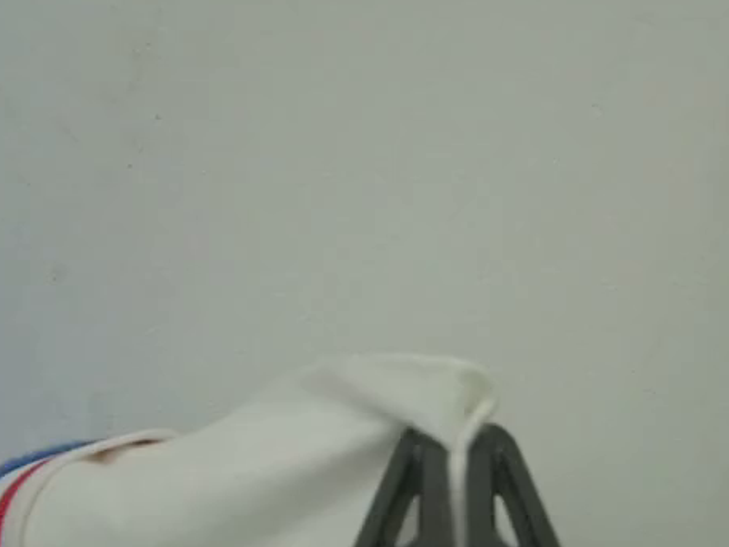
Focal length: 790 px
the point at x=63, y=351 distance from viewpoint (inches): 9.0
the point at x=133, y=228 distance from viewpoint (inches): 8.9
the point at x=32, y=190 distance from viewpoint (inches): 9.0
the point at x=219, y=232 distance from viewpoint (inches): 8.8
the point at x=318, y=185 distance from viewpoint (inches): 8.6
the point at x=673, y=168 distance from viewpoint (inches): 8.2
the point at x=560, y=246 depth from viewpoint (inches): 8.3
